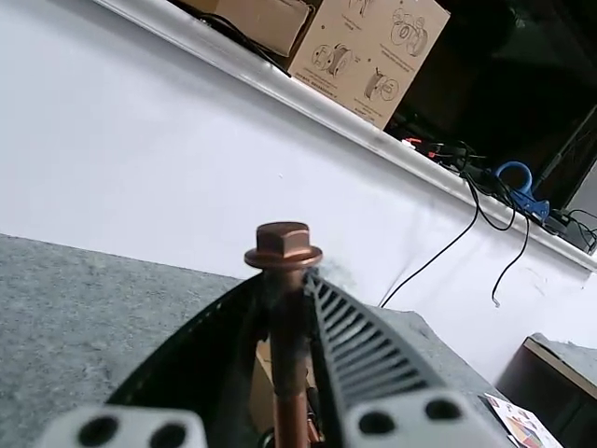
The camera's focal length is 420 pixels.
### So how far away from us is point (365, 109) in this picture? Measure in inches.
22.3 in

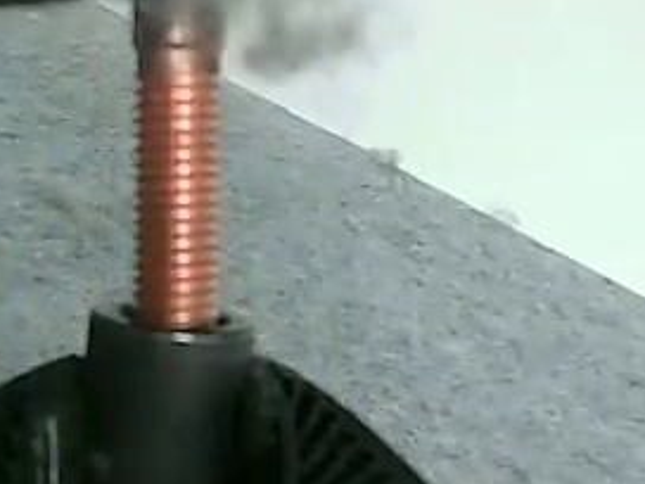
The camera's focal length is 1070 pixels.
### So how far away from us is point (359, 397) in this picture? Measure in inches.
13.8 in

